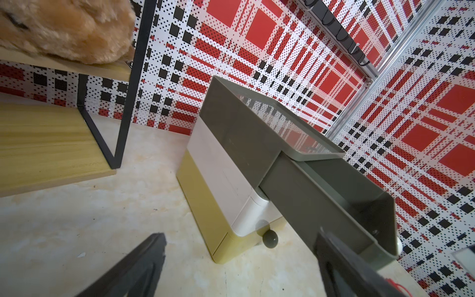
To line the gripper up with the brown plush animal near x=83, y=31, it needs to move 13.6 centimetres left.
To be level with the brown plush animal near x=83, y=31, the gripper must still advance 10.8 centimetres.
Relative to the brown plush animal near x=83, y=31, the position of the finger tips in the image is lower.
